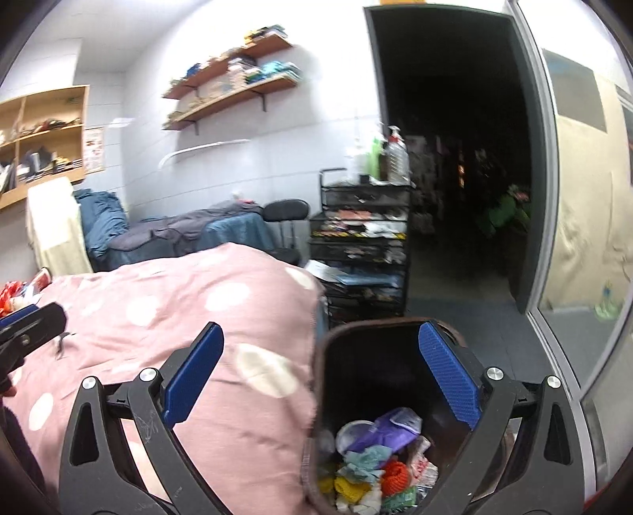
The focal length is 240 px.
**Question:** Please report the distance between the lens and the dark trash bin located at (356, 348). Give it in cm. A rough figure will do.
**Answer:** 36 centimetres

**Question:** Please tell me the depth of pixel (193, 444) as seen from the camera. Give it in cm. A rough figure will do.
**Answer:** 12 centimetres

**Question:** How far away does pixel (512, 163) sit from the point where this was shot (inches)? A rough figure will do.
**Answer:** 77 inches

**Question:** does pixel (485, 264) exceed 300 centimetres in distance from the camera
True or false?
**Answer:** false

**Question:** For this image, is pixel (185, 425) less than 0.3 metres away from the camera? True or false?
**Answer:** true

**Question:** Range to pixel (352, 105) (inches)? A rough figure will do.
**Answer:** 47 inches

